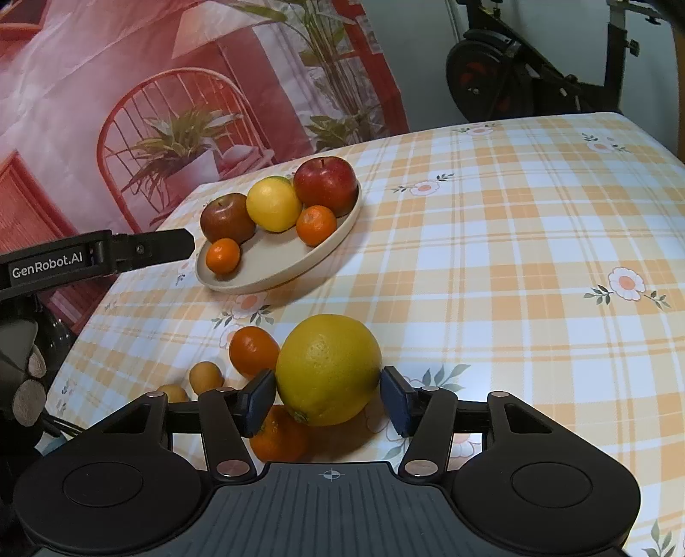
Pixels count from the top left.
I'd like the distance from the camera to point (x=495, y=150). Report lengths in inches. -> approximately 12.0 in
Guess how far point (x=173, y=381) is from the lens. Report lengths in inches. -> approximately 10.2 in
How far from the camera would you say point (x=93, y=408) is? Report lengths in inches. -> approximately 11.2 in
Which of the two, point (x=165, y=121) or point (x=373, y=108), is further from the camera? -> point (x=373, y=108)
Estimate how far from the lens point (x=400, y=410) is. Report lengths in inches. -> approximately 3.9 in
